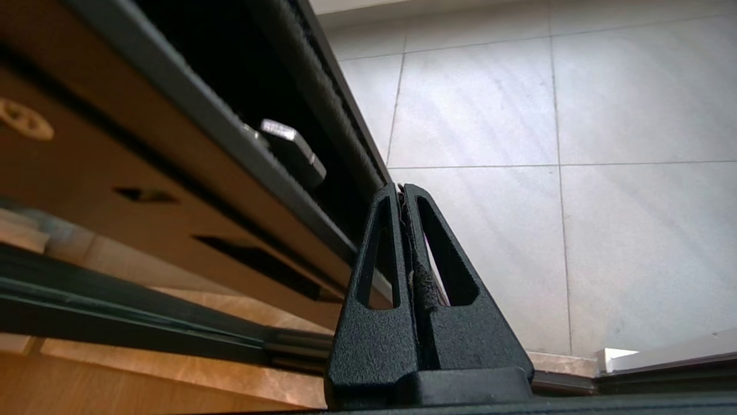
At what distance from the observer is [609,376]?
34.66 inches

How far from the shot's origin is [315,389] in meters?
1.182

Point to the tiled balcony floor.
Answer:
[576, 173]

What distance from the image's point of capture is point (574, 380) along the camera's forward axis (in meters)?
0.937

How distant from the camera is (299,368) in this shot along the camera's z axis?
1219 millimetres
